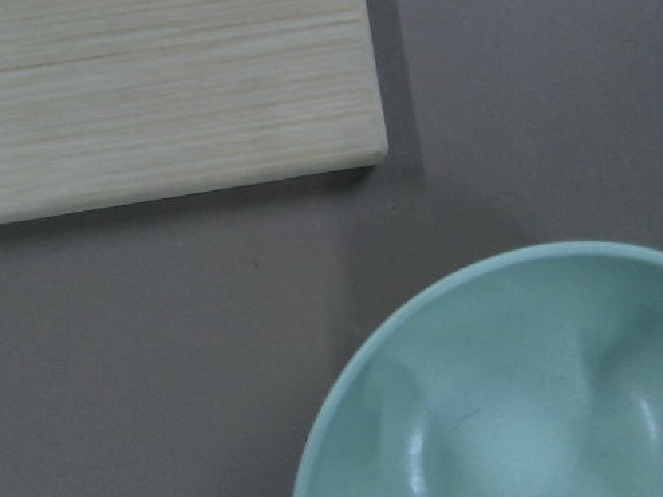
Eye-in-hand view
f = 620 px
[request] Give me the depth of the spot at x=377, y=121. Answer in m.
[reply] 0.179
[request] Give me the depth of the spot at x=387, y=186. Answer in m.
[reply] 0.195
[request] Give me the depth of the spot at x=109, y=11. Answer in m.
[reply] 0.175
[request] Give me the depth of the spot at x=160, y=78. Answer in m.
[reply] 0.176
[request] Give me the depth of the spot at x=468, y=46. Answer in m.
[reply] 0.195
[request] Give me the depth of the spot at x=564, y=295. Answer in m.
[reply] 0.166
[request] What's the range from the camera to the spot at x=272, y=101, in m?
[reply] 0.178
